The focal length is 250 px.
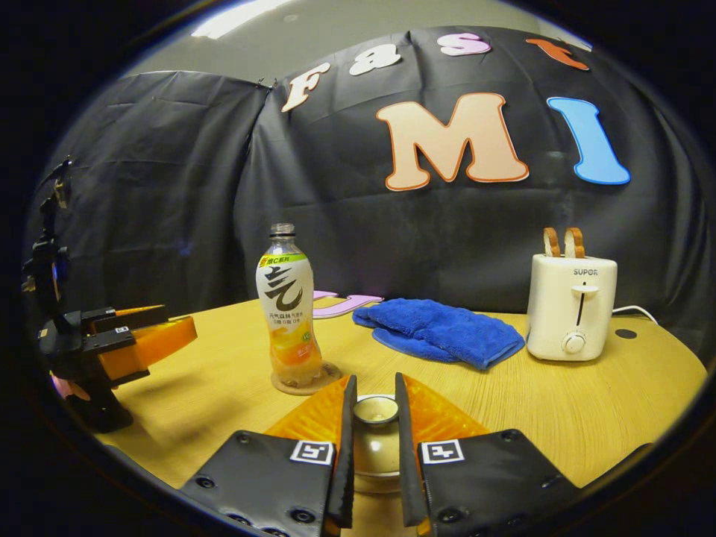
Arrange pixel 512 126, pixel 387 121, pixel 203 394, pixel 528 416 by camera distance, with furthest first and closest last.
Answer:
pixel 387 121
pixel 512 126
pixel 203 394
pixel 528 416

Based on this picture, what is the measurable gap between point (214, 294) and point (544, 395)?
45.32 inches

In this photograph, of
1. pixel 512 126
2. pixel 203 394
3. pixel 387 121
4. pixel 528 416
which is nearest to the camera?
pixel 528 416

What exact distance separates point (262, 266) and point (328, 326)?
0.339 meters

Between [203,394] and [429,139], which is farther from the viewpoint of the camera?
[429,139]

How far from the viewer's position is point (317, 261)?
920mm

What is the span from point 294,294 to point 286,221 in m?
0.801

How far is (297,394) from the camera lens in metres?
0.252

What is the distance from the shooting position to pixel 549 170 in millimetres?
400

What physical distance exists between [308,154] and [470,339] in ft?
3.065

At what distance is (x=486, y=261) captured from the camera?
563mm

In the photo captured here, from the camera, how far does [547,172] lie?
405 millimetres

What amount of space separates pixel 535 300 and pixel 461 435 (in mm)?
336

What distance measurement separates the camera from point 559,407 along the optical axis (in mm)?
153

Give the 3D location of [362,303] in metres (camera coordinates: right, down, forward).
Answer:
(0.012, 0.126, 0.739)

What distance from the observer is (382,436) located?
82mm

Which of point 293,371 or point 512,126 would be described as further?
point 512,126

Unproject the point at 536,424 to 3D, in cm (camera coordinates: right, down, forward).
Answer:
(18.0, 18.4, 14.3)

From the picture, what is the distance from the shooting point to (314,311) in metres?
0.676

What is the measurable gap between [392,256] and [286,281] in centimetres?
52.0

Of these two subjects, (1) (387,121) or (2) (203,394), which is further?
(1) (387,121)

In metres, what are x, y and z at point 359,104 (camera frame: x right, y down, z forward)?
(-0.011, -0.677, 0.674)

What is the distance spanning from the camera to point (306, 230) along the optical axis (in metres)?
0.925
